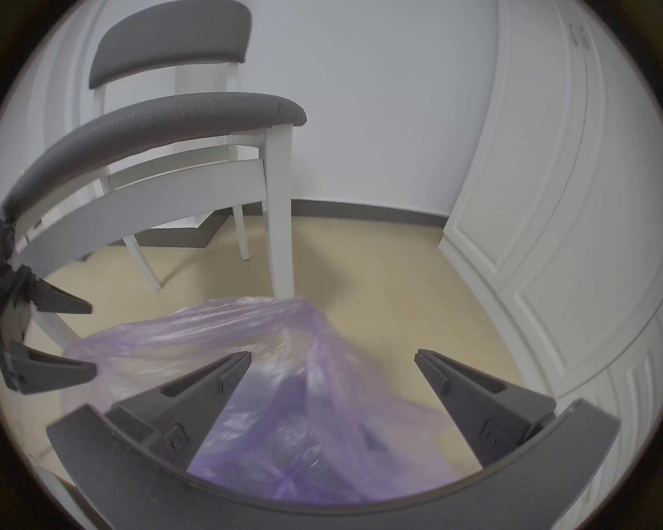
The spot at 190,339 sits 0.355 meters from the camera.
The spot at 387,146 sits 0.689 meters from the camera.
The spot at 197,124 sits 0.077 meters from the camera.
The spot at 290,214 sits 0.186 meters from the camera.
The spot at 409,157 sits 0.723 meters from the camera.
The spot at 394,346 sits 0.422 meters from the camera.
